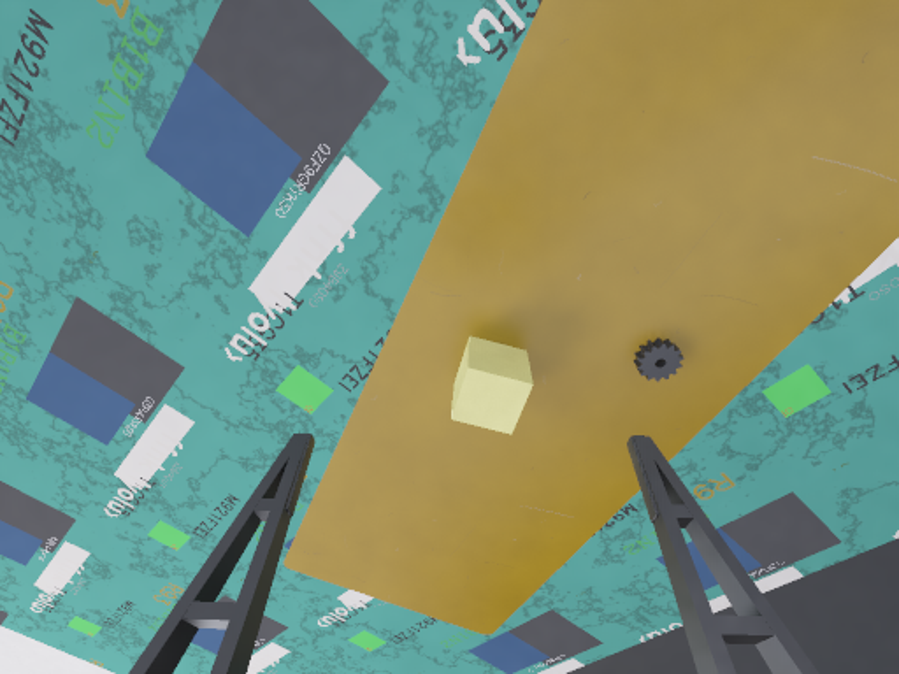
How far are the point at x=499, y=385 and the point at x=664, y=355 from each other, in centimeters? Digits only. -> 10
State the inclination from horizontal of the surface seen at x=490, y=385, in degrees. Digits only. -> 1
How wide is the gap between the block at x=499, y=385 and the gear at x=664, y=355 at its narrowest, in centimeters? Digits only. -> 7
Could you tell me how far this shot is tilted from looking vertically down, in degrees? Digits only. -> 28
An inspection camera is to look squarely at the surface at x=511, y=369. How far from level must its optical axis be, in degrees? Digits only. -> 1
